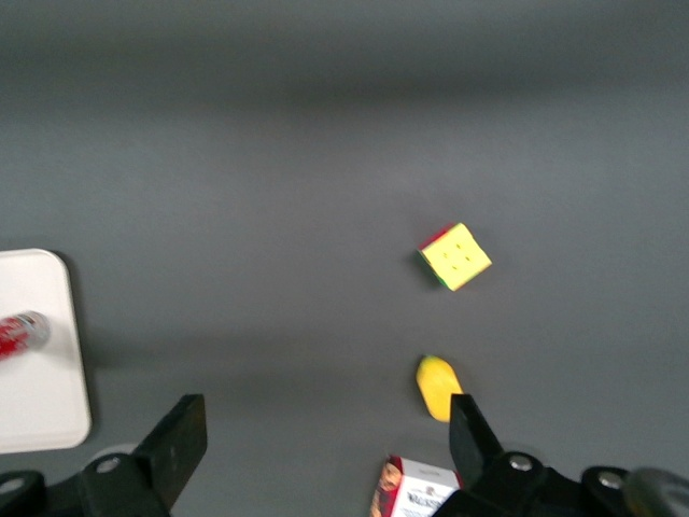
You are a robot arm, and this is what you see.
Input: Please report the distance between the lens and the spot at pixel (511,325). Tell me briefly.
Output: Roughly 532 mm.
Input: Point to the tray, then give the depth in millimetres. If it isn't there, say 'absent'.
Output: (43,397), 543 mm
